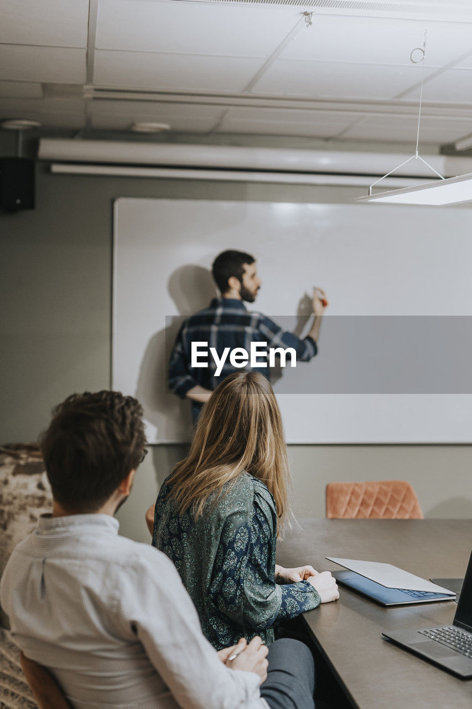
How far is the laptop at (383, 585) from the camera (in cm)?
206.4
